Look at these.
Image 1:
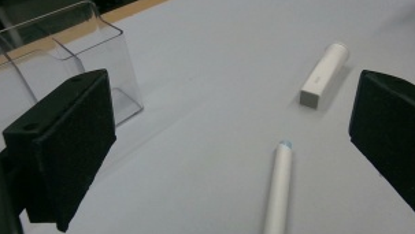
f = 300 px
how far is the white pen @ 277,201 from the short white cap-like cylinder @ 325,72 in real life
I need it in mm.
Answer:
roughly 147 mm
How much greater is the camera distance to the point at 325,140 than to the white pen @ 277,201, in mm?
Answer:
roughly 48 mm
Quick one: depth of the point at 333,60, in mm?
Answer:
roughly 297 mm
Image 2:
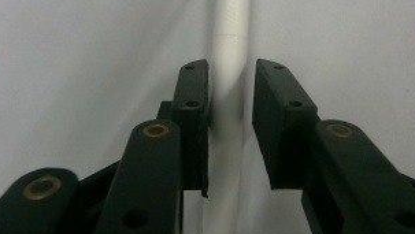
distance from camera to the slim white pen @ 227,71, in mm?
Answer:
roughly 96 mm
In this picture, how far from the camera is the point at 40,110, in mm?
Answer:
roughly 114 mm
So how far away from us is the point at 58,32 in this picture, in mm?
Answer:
roughly 113 mm
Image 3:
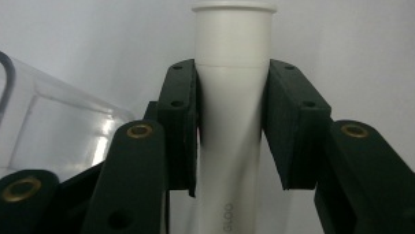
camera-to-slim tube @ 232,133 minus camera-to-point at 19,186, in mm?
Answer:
roughly 36 mm
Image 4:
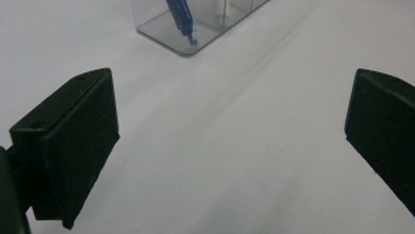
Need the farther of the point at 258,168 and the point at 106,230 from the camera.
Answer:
the point at 258,168
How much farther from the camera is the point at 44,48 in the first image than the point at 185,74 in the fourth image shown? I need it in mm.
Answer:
53 mm
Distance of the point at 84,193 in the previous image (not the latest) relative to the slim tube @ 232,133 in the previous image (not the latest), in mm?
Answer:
roughly 47 mm
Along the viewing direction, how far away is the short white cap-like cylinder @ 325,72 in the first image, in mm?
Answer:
roughly 285 mm
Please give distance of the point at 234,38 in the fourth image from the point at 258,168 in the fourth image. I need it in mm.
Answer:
roughly 123 mm
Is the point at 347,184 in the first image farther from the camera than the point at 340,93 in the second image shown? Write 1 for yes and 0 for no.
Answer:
1
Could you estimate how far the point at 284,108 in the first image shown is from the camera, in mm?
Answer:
roughly 284 mm
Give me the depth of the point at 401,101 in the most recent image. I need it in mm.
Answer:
roughly 78 mm
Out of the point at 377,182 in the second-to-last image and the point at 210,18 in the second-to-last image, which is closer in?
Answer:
the point at 377,182 in the second-to-last image
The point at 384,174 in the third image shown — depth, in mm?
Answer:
roughly 61 mm
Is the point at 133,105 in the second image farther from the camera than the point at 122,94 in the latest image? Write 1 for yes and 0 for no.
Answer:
0
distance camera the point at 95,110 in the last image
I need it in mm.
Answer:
roughly 86 mm
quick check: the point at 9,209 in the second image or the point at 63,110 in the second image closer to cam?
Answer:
the point at 9,209 in the second image
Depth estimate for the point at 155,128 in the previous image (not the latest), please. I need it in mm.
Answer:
roughly 75 mm
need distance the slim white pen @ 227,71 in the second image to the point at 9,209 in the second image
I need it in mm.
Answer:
roughly 67 mm
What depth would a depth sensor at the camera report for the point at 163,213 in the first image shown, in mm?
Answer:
roughly 214 mm
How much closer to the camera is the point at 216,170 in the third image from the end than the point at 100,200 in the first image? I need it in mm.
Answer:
128 mm
